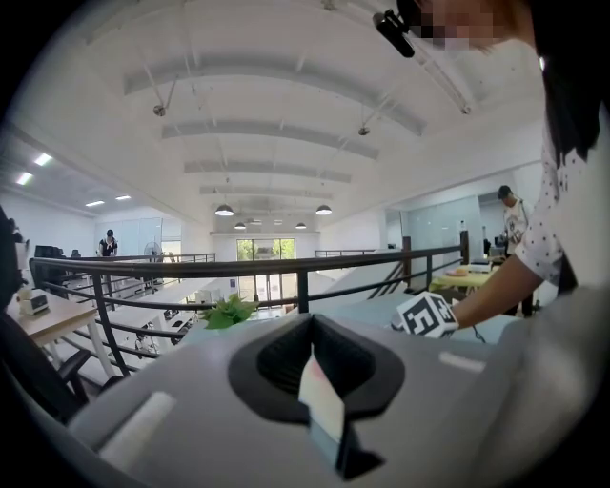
<question>Measure the straight-line distance from pixel (317,187) to pixel (380,190). [metres]</question>
<answer>2.51m</answer>
<question>How far is pixel (365,245) away from pixel (244,233) in metres?</question>
<answer>4.83m</answer>
<question>how far is it pixel (273,210) to pixel (281,130)
[metres]</question>
<answer>3.48m</answer>
<question>Does pixel (317,187) appear deeper in the image than pixel (394,173)? True or false?</question>
<answer>true</answer>
<question>Say the depth of pixel (365,245). [metres]</question>
<answer>4.66m</answer>
<question>Depth check: which is nearer the camera, pixel (380,190) or pixel (273,210)?</question>
<answer>pixel (380,190)</answer>
<question>What's the depth to pixel (281,130) in metres?</question>
<answer>2.81m</answer>
